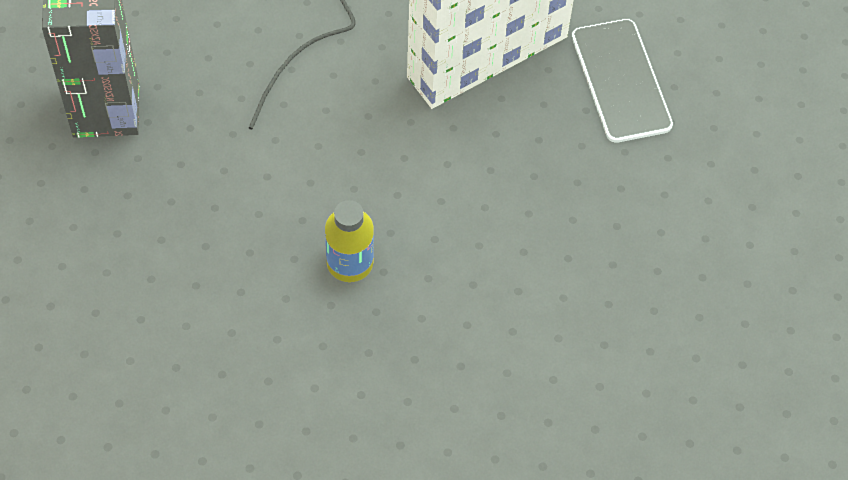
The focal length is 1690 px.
For this image, determine the depth of the box located at x=93, y=65. (in feet) Roughly is fine.
6
Compute the norm of the vector from the box located at x=93, y=65 to the phone located at x=621, y=81. (in feet) Roughly is fine.
2
Estimate the camera's range to the bottle located at x=349, y=242. (in feet) Roughly is fine.
6
how far apart the spot at pixel x=794, y=212 and the spot at pixel x=50, y=186
(in feet) Roughly is fine.
3
Tell me the distance from the viewpoint to the spot at pixel x=50, y=186. (in feet) Roughly is fine.
6
how far is the spot at pixel x=132, y=94 from the bottle located at x=349, y=242 in real life
(in feet) Roughly is fine.
1
Is it more than 3 ft from the camera to the phone located at x=621, y=81? Yes or no?
yes
